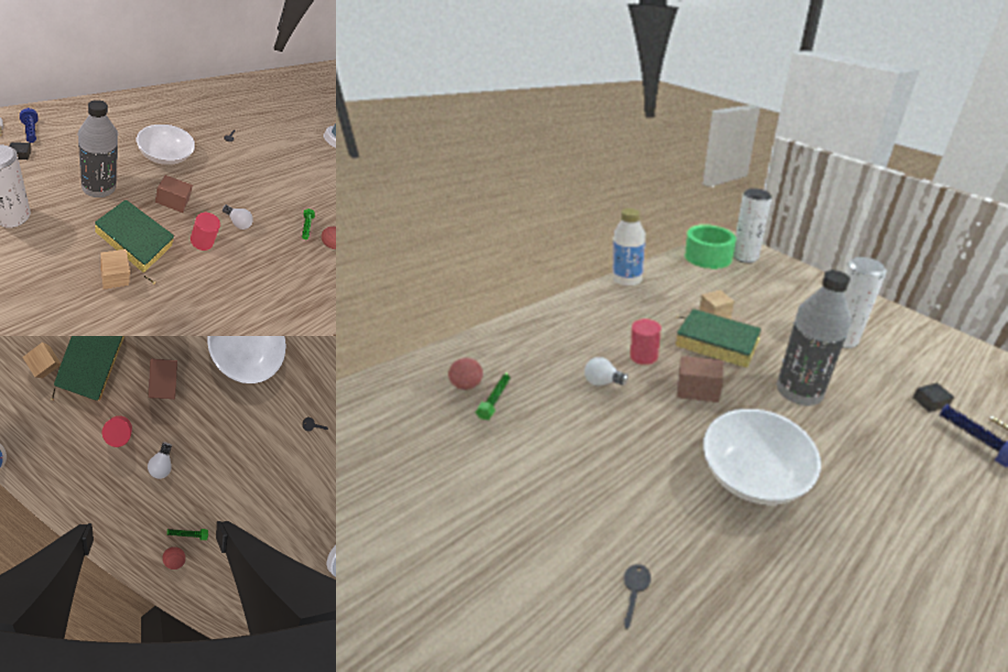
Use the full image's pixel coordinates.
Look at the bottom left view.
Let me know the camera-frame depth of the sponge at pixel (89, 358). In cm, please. 38 centimetres
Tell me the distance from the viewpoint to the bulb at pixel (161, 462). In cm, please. 44 centimetres
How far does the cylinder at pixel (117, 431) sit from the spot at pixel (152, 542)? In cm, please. 21 centimetres
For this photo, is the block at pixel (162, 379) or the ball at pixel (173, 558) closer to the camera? the block
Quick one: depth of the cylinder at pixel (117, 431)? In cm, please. 40 centimetres
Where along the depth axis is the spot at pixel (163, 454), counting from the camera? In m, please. 0.44 metres
